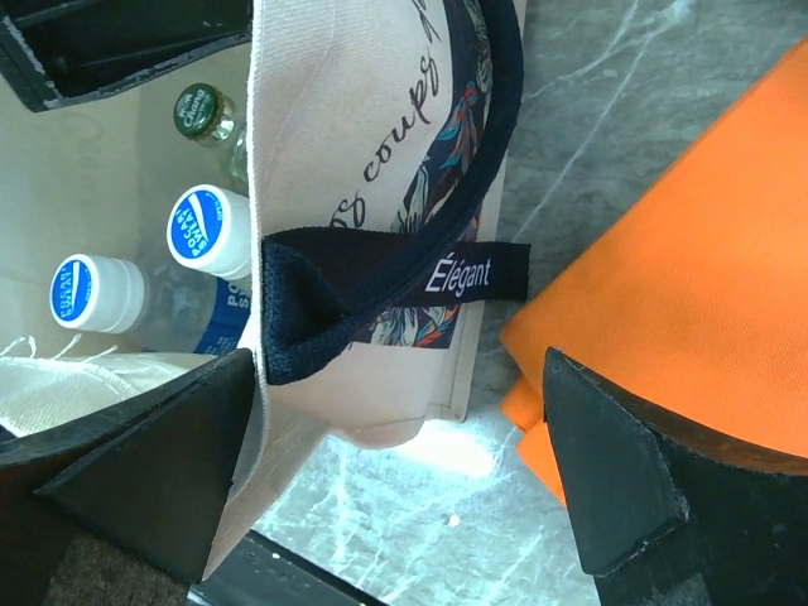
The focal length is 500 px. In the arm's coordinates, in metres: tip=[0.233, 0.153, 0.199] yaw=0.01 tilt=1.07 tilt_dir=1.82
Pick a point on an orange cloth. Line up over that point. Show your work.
Orange cloth: pixel (683, 306)
Going straight down, the gripper lands at: (517, 365)
Error right in the picture ≈ 0.089 m
Error up in the picture ≈ 0.031 m
Picture right, in the arm's axes = (cos(yaw), sin(yaw)) = (cos(0.01), sin(0.01)) = (1.000, 0.010)
Picture up, in the arm's axes = (-sin(yaw), cos(yaw)) = (-0.010, 1.000)
Move = error right × picture right + error up × picture up = 0.089 × (1.000, 0.010) + 0.031 × (-0.010, 1.000) = (0.089, 0.032) m
Goal = tip + move = (0.233, 0.153) + (0.089, 0.032) = (0.322, 0.185) m
Length of the move = √(0.089² + 0.032²) = 0.095 m
Lined up before moving (within 0.02 m)? 0.095 ≥ 0.02, so no
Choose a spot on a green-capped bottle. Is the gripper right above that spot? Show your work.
Green-capped bottle: pixel (208, 119)
Going straight down, the gripper lands at: (517, 365)
Error right in the picture ≈ -0.111 m
Error up in the picture ≈ 0.115 m
Picture right, in the arm's axes = (cos(yaw), sin(yaw)) = (cos(0.01), sin(0.01)) = (1.000, 0.010)
Picture up, in the arm's axes = (-sin(yaw), cos(yaw)) = (-0.010, 1.000)
Move = error right × picture right + error up × picture up = -0.111 × (1.000, 0.010) + 0.115 × (-0.010, 1.000) = (-0.112, 0.114) m
Goal = tip + move = (0.233, 0.153) + (-0.112, 0.114) = (0.121, 0.267) m
Length of the move = √((-0.112)² + 0.114²) = 0.160 m
Lined up (within 0.02 m)? 0.160 ≥ 0.02, so no
